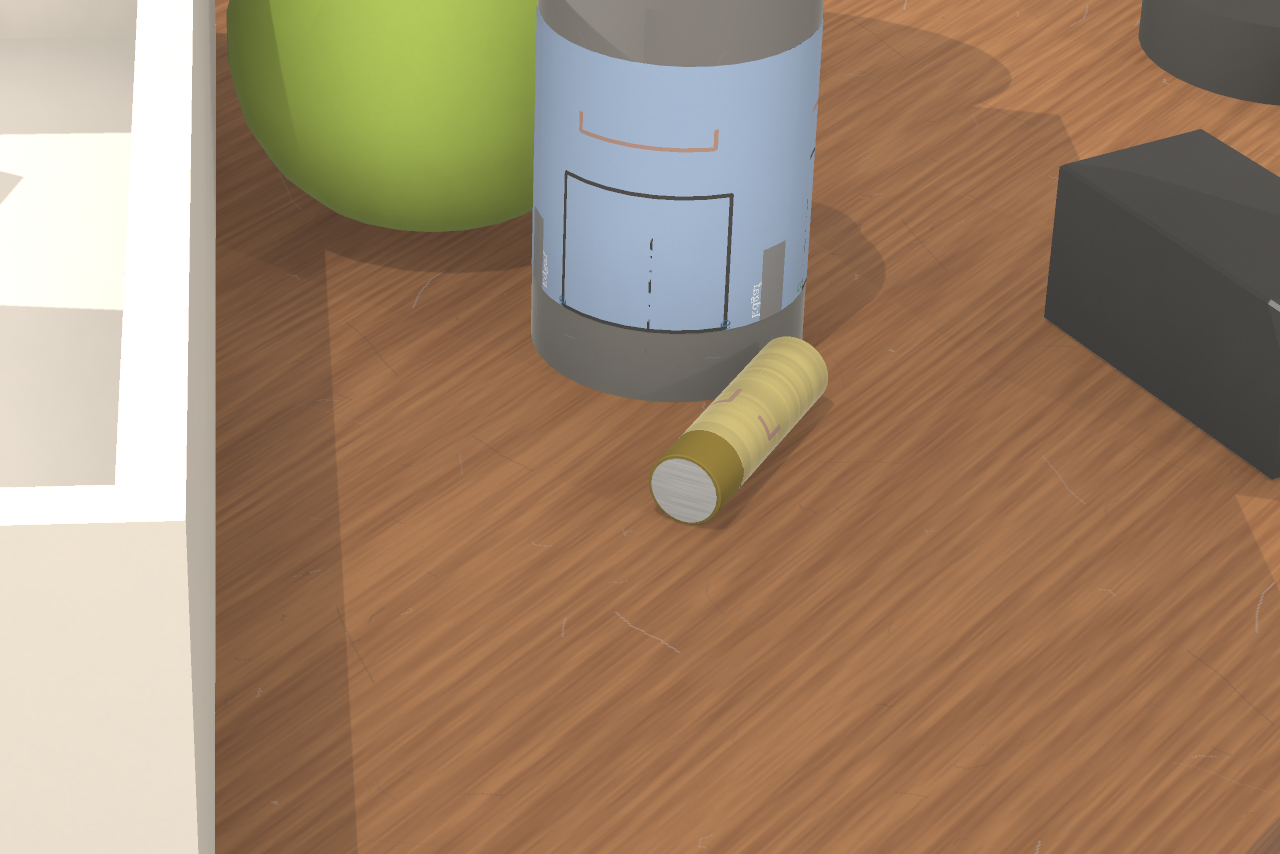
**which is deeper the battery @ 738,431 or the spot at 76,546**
the battery @ 738,431

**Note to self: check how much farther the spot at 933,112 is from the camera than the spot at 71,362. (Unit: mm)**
114 mm

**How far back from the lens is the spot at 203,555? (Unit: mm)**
519 mm

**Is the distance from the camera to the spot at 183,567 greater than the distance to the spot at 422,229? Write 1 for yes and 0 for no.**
0

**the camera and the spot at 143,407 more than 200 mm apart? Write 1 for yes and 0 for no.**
1

